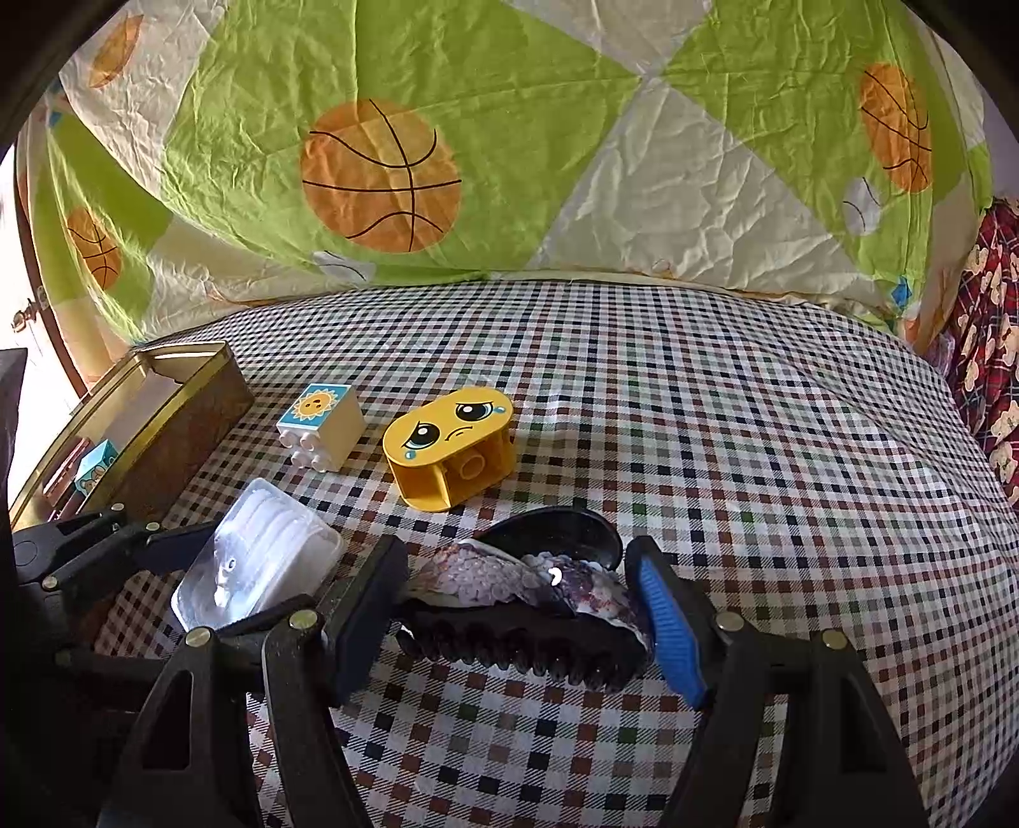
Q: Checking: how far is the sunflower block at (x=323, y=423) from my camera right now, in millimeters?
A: 179 mm
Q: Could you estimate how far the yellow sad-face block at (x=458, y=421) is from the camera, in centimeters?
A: 17.2 cm
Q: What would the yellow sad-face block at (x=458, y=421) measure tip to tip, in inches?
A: 2.4 in
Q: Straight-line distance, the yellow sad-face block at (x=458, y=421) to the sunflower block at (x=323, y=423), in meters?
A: 0.071 m
